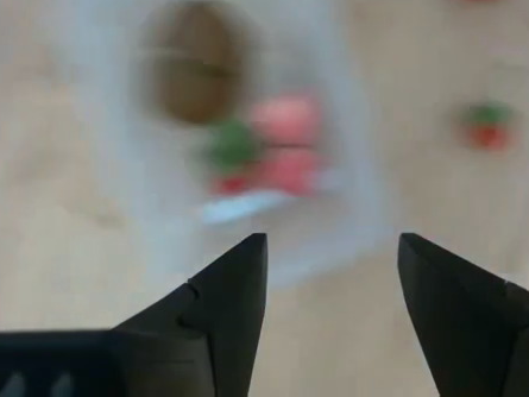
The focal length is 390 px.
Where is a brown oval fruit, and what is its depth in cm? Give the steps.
Position in the image: (196, 54)
Edge pixels: (196, 1), (196, 123)
Apparent size = 123 - 1 = 122 px
True size ≈ 6.0 cm
Depth = focal length · true size / apparent size = 390 · 6.0 / 122 = 19.2 cm
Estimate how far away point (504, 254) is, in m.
0.248
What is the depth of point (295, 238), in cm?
24.4
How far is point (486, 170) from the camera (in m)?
0.243
